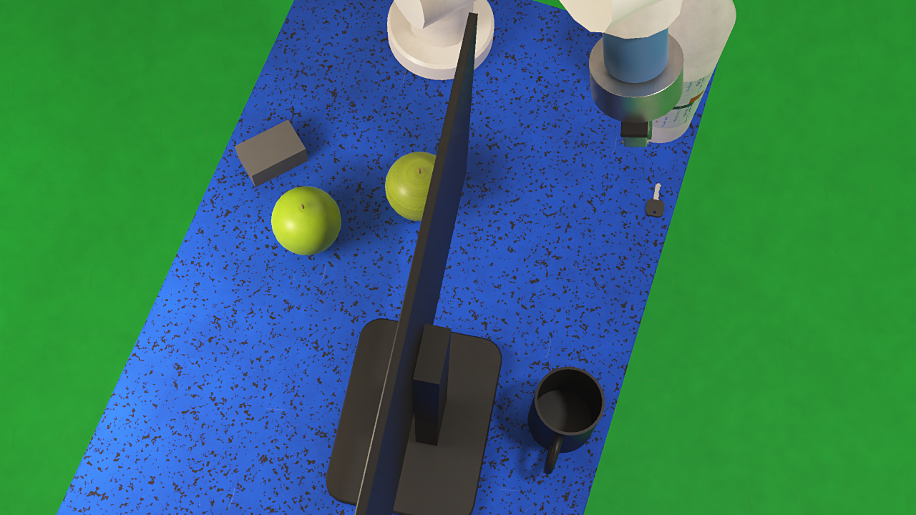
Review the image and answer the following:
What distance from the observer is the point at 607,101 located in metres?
1.05

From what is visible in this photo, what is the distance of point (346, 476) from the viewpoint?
1.31 meters

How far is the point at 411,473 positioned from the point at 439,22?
54.5cm

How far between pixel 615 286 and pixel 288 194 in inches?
16.00

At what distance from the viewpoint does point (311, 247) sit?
137.0 centimetres

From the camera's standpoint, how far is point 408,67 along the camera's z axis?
1.50 meters

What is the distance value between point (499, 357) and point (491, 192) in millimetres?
216

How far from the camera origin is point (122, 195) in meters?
2.13

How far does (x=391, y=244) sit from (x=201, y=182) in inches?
32.58

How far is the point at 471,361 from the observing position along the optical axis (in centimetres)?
136.5

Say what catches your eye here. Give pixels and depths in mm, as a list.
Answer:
- key (655, 204): 1450 mm
- mug (564, 411): 1352 mm

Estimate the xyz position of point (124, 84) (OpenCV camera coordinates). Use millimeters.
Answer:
(-632, -327, 2214)

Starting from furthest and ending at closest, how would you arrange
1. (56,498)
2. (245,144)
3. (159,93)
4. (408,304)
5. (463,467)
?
1. (159,93)
2. (56,498)
3. (245,144)
4. (463,467)
5. (408,304)

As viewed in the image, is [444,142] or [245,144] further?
[245,144]

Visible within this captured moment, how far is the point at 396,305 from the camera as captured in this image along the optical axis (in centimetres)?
139.8

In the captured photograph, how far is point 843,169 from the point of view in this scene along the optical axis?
7.177 feet

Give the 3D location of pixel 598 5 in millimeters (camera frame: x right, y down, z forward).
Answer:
(109, -195, 905)

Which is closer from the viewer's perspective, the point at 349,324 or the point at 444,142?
the point at 444,142
